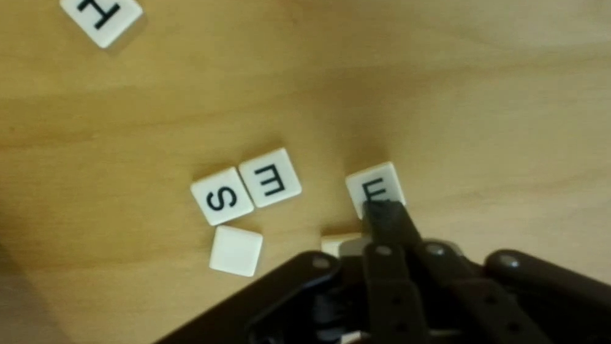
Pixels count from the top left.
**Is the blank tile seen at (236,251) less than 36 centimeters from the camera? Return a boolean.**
True

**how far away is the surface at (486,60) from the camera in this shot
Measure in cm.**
15.4 centimeters.

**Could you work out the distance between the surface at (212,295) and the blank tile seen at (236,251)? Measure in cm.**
2.9 centimeters.

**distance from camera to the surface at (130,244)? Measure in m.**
0.183 meters.

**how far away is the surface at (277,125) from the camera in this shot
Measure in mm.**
163 millimeters.

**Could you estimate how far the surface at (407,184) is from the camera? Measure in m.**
0.172 meters.

